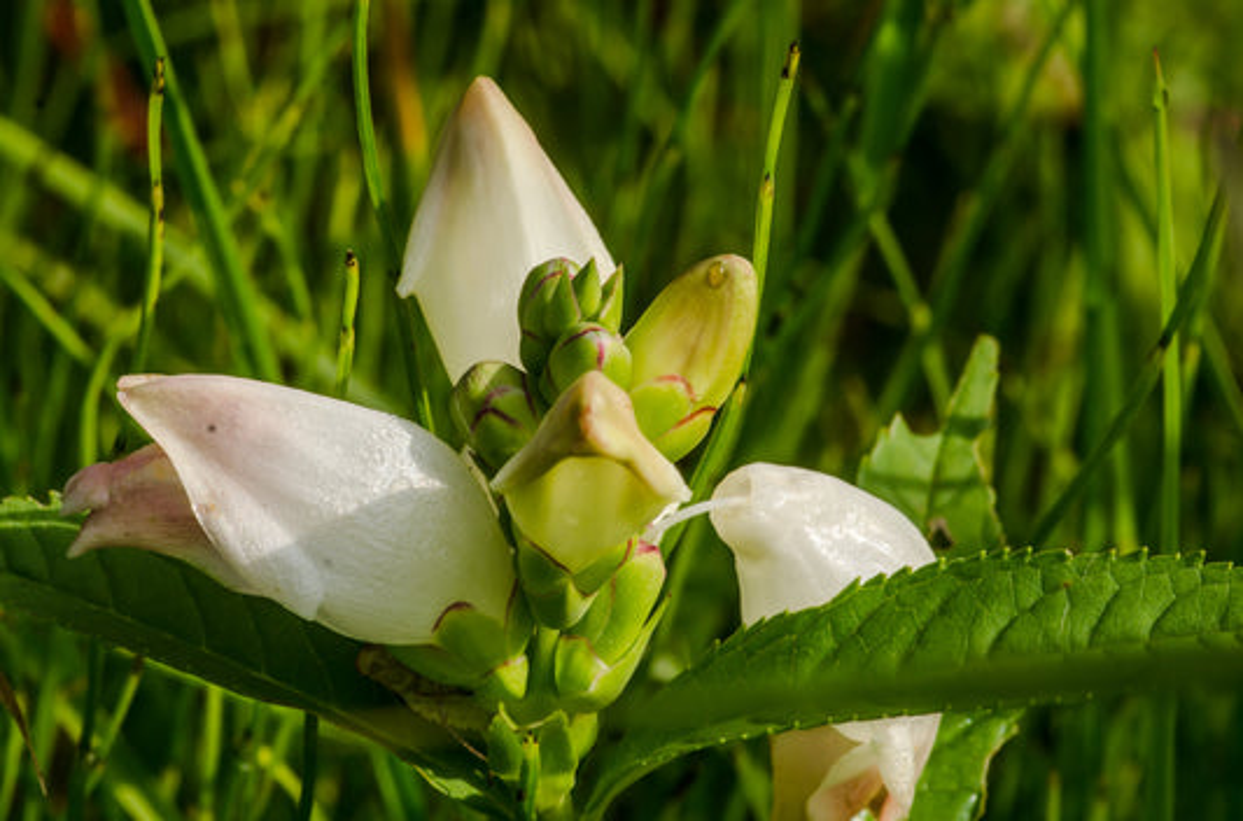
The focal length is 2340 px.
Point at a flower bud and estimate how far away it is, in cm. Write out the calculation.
Pixel: (488, 229)
Endpoints: (458, 379), (500, 89)
Size in the image = √((500 − 458)² + (379 − 89)²) = 293 px
Physical size ≈ 2.1 cm
Distance = focal length × physical size / size in the image = 2340 × 2.1 / 293 = 16.8 cm
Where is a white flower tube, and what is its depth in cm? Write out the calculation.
Pixel: (302, 507)
Endpoints: (78, 474), (511, 567)
Size in the image = √((511 − 78)² + (567 − 474)²) = 443 px
Physical size ≈ 2.8 cm
Distance = focal length × physical size / size in the image = 2340 × 2.8 / 443 = 14.8 cm
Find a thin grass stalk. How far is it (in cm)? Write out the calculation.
Pixel: (152, 220)
Endpoints: (143, 372), (159, 59)
Size in the image = √((159 − 143)² + (372 − 59)²) = 313 px
Physical size ≈ 2.4 cm
Distance = focal length × physical size / size in the image = 2340 × 2.4 / 313 = 17.9 cm
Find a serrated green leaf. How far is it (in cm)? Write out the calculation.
Pixel: (945, 462)
Endpoints: (927, 530), (982, 337)
Size in the image = √((982 − 927)² + (530 − 337)²) = 201 px
Physical size ≈ 1.7 cm
Distance = focal length × physical size / size in the image = 2340 × 1.7 / 201 = 19.8 cm
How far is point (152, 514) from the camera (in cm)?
14.9
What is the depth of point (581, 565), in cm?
15.5
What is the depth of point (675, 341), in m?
0.154
